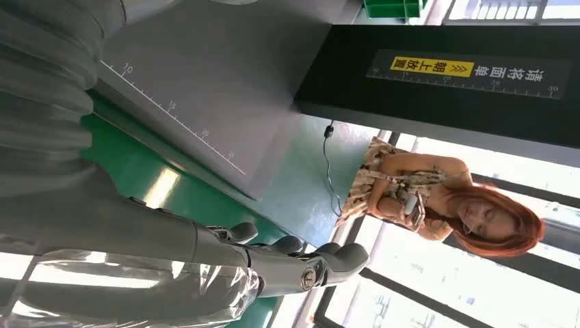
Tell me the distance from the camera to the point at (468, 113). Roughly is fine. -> 32 centimeters
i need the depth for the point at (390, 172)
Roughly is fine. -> 111 centimeters
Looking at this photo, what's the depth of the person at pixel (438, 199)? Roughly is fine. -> 104 centimeters
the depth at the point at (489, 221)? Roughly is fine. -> 90 centimeters
